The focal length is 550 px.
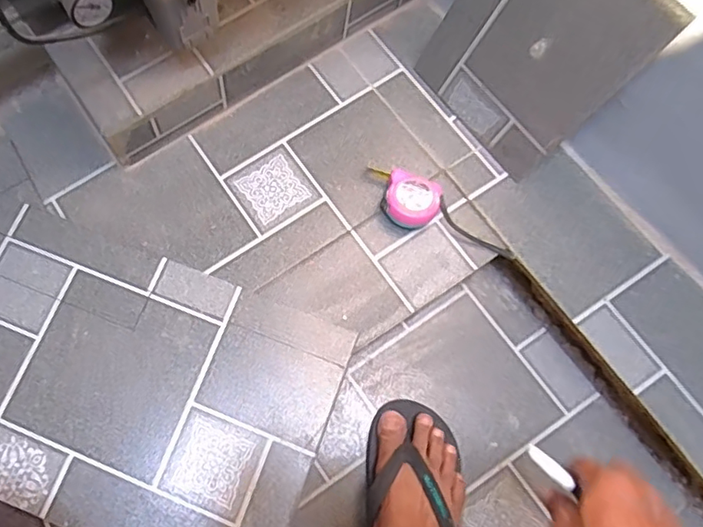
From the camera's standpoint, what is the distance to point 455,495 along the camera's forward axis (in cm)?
64.8

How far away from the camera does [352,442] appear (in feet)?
2.289

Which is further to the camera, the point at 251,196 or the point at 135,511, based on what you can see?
the point at 251,196

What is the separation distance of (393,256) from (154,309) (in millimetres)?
303

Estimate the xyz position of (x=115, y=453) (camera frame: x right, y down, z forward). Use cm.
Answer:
(-26.4, 21.3, 57.1)

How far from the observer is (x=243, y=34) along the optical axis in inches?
26.62

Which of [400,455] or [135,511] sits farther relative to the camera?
[400,455]

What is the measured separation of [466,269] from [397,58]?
1.050ft

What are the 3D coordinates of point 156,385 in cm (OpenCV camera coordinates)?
(-22.6, 14.1, 60.1)

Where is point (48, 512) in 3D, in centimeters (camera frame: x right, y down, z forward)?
(-33.0, 27.3, 54.3)

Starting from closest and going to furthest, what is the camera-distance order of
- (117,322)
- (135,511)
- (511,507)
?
1. (135,511)
2. (117,322)
3. (511,507)

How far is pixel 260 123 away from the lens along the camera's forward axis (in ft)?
2.422

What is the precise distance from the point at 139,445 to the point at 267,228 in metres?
0.303

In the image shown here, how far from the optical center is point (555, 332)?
769 millimetres

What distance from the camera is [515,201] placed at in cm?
75.1

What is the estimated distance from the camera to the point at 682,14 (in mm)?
568

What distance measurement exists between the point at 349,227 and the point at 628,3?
356mm

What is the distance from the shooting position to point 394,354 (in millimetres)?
735

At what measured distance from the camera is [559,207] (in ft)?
2.482

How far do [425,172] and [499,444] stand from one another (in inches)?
14.11

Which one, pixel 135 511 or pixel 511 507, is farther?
pixel 511 507

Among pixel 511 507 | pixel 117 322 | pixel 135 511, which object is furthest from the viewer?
pixel 511 507

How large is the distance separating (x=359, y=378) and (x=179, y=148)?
387 mm
